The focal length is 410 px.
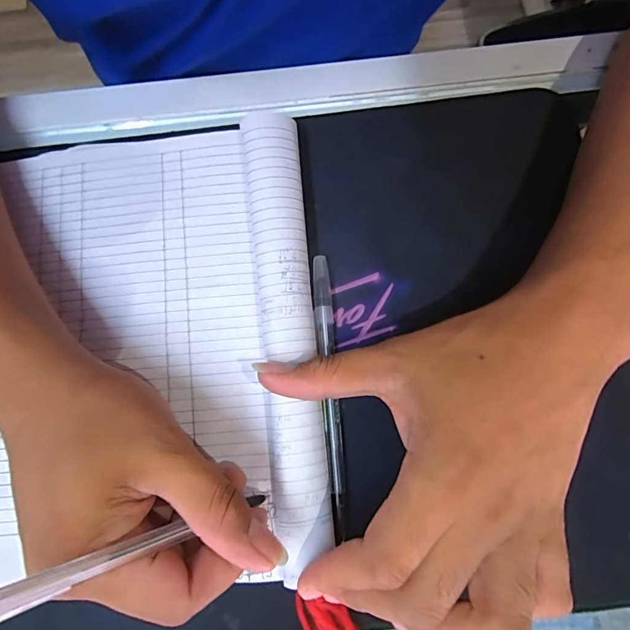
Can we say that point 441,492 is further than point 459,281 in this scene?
No

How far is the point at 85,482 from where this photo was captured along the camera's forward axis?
0.149m

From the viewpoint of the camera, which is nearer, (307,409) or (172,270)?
(307,409)

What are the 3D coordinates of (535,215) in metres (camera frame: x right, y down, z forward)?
(0.135, -0.061, 0.262)

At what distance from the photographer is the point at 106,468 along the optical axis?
6.05 inches

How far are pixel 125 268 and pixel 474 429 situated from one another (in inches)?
7.83

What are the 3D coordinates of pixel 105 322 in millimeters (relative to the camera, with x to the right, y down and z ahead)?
(-120, 5, 229)

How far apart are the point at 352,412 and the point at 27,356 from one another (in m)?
0.157

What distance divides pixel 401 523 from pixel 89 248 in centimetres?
21.8

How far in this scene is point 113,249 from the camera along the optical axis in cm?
23.7

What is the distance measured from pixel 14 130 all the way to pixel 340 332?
25.6 cm

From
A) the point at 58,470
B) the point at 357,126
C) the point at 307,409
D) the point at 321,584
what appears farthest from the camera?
the point at 357,126

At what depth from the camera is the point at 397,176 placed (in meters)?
0.265

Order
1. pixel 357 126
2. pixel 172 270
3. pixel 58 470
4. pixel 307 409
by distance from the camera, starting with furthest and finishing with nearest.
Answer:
pixel 357 126
pixel 172 270
pixel 307 409
pixel 58 470

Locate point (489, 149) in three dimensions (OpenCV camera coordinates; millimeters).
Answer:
(107, -102, 262)

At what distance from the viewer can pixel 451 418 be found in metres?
0.171

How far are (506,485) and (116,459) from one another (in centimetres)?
15.0

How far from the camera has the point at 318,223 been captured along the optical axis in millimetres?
257

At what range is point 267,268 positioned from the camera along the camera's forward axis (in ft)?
0.734

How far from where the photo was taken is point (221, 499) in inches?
6.53

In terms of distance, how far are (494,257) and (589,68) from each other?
146 mm

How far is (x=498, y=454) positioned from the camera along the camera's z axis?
0.165 m
